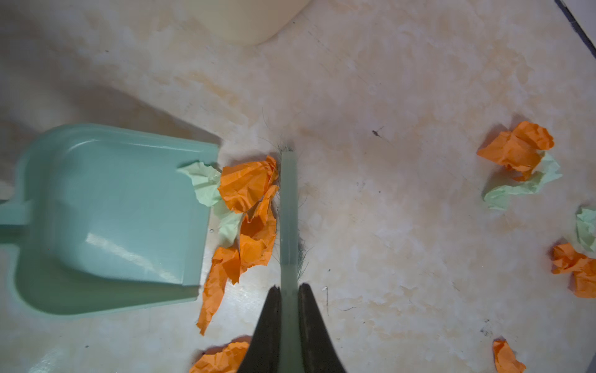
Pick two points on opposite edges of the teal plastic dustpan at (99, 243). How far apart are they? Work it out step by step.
Physical span ≈ 14.1 cm
Opposite edges: (90, 312), (115, 128)
Apparent span = √((115 - 90)² + (312 - 128)²) = 186 px
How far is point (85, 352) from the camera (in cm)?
19.9
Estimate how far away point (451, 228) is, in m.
0.28
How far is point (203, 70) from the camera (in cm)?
20.0
